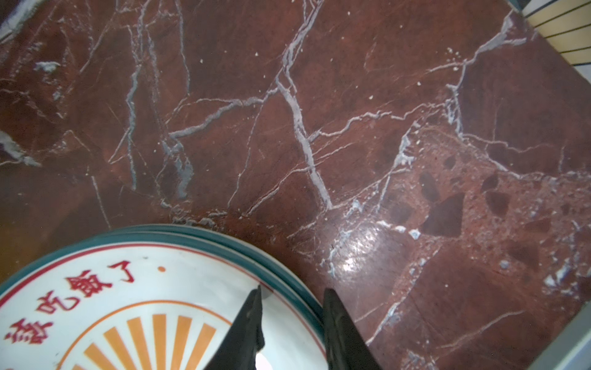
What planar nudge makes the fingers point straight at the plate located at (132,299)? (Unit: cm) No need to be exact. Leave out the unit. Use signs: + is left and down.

[+9, +2]

